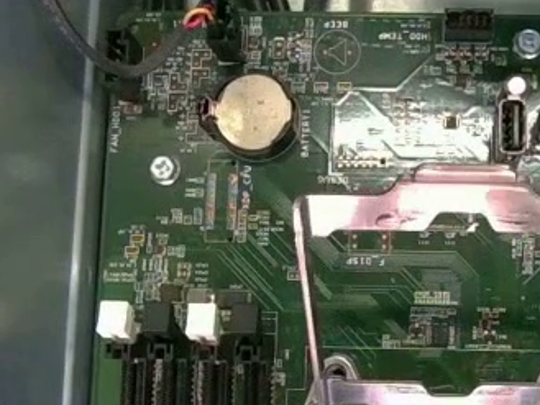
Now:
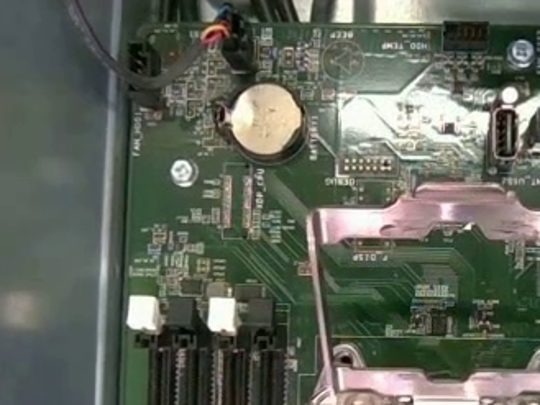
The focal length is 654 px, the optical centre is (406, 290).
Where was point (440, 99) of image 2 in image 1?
[441, 92]
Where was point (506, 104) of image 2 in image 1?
[513, 94]
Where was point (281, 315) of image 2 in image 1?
[268, 324]
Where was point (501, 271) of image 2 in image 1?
[507, 276]
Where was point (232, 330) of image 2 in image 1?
[212, 339]
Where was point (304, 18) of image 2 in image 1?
[296, 9]
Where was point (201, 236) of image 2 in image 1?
[182, 239]
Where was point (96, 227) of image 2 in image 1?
[66, 226]
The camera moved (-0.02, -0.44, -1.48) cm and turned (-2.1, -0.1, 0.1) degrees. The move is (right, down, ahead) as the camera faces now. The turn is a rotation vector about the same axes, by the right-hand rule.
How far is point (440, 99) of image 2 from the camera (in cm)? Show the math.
In image 1: (441, 92)
Lens distortion: small
Without the rotation = (441, 92) rotated by (2.1, 0.1, -0.1) degrees = (442, 65)
Shift in y = 65 - 99 = -34 px
Pixels from centre = 65 - 290 = -225 px
Depth = (focal length · move down - pixels from centre · move ahead) / shift = (654 · (-0.44) - (-225) · (-1.48)) / (-34) = (-287.76 - 333) / (-34) = -620.76 / (-34) = 18.3 cm
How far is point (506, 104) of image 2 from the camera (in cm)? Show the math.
In image 1: (513, 94)
Lens distortion: small
Without the rotation = (513, 94) rotated by (2.1, 0.1, -0.1) degrees = (515, 67)
Shift in y = 67 - 104 = -37 px
Pixels from centre = 67 - 290 = -223 px
Depth = (focal length · move down - pixels from centre · move ahead) / shift = (654 · (-0.44) - (-223) · (-1.48)) / (-37) = (-287.76 - 330.04) / (-37) = -617.8 / (-37) = 16.7 cm
